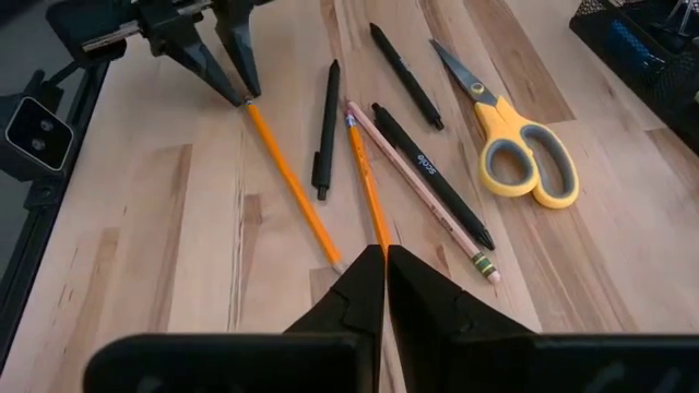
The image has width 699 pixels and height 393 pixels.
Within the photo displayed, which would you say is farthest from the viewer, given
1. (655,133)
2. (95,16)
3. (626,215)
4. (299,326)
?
(655,133)

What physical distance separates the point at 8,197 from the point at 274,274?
0.219 meters

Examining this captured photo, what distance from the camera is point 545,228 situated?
229 millimetres

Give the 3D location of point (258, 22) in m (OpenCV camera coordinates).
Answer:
(-0.096, -0.175, 0.351)

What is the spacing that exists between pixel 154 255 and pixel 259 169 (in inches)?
3.54

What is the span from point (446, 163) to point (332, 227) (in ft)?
0.314

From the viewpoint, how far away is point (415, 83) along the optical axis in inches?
11.51

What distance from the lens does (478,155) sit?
0.262 meters

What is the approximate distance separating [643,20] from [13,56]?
0.582 m

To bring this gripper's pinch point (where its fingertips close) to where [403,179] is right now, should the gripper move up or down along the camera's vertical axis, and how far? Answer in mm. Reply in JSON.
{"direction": "up", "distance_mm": 32}

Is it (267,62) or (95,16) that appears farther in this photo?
(267,62)

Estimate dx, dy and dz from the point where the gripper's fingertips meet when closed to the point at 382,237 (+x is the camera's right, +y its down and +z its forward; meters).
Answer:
(0.007, 0.006, 0.118)

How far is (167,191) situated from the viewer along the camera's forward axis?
0.843ft

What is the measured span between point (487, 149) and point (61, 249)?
11.86 inches

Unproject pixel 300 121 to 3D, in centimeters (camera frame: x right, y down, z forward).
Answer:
(-4.3, -6.1, 28.4)

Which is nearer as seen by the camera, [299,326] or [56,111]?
[299,326]

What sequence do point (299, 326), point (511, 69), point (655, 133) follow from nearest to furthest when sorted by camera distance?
1. point (299, 326)
2. point (655, 133)
3. point (511, 69)

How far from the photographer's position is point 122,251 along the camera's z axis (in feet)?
0.771

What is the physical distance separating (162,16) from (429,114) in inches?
7.62

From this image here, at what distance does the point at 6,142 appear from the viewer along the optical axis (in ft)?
0.748

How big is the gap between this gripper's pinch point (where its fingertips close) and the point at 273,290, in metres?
0.129

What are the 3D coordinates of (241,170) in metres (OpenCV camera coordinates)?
(-0.084, -0.020, 0.262)

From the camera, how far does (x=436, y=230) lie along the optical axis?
0.759 ft

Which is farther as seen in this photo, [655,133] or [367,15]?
[367,15]

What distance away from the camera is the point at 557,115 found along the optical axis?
279 millimetres

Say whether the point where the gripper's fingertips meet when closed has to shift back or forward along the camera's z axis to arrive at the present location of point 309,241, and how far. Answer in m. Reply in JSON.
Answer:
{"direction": "forward", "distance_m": 0.122}

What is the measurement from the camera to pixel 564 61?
30.9 cm
